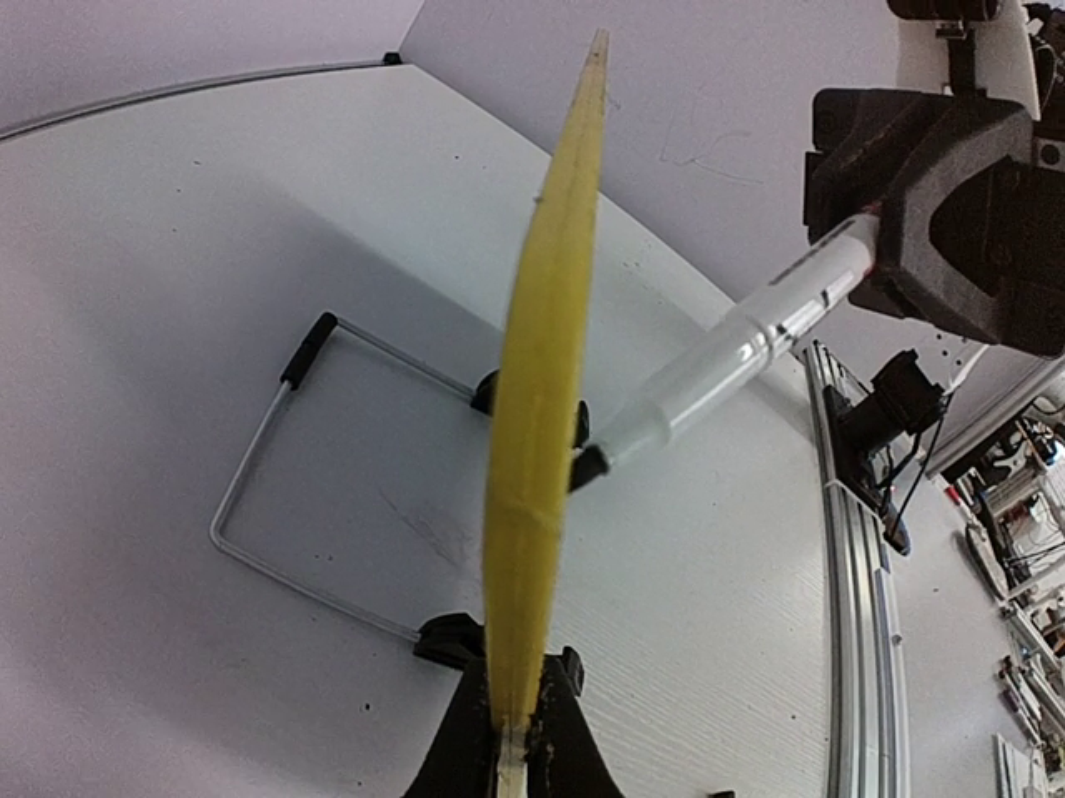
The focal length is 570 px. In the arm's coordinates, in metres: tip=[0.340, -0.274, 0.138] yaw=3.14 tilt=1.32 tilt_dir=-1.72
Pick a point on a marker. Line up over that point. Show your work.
Marker: pixel (759, 331)
Spot straight below the gripper: (343, 762)
Gap right in the image ~ 0.000 m
Gap up in the image ~ 0.024 m
Image right, in the arm's axes = (cos(yaw), sin(yaw)) = (cos(3.14), sin(3.14)) = (-1.000, 0.002)
Image up, in the arm's axes = (-sin(yaw), cos(yaw)) = (-0.002, -1.000)
Move = gap right * image right + gap up * image up = 0.000 * (-1.000, 0.002) + 0.024 * (-0.002, -1.000) = (0.000, -0.024) m
New position = tip + move = (0.340, -0.274) + (0.000, -0.024) = (0.340, -0.298) m
Distance to move = sqrt(0.000**2 + (-0.024)**2) = 0.024 m
Lined up already (within 0.02 m)? 0.024 >= 0.02, so no
